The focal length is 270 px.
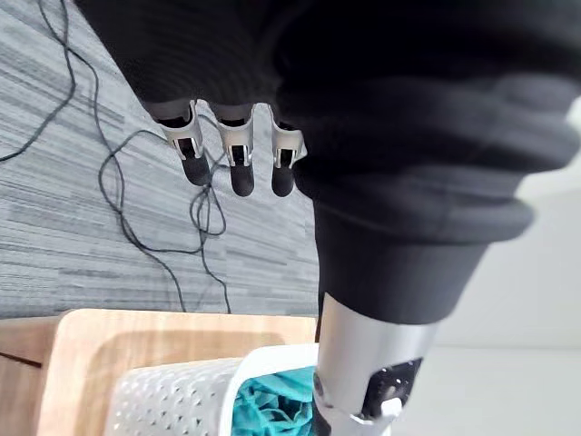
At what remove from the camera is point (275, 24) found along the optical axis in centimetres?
5.4

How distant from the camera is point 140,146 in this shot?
771 millimetres

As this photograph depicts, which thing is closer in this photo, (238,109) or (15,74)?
(238,109)

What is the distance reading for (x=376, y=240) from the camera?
6.7 centimetres

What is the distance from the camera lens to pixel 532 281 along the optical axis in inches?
44.83

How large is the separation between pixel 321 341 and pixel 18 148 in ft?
2.48

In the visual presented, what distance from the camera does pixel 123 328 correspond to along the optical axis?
0.23 metres

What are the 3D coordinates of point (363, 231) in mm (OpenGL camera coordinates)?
(16, -1, -67)

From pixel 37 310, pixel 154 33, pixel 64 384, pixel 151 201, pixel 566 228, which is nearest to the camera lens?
pixel 154 33

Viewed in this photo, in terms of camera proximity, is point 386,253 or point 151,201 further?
point 151,201

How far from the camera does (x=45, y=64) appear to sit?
612 millimetres

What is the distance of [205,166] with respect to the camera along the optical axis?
0.519ft

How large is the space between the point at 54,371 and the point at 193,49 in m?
0.24

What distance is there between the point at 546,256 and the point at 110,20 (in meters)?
1.50

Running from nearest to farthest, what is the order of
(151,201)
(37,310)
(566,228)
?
(37,310), (151,201), (566,228)

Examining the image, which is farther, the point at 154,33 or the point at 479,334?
the point at 479,334

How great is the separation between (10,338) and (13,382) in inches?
2.44

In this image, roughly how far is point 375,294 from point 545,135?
49 mm

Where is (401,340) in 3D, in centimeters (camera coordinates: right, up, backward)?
(2.8, -3.1, -7.5)

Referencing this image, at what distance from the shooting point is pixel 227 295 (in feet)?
3.04

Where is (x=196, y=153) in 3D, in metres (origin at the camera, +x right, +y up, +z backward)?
(-0.054, 0.039, -0.146)

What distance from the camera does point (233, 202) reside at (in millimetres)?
1040

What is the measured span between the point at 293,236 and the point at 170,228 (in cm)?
65.9
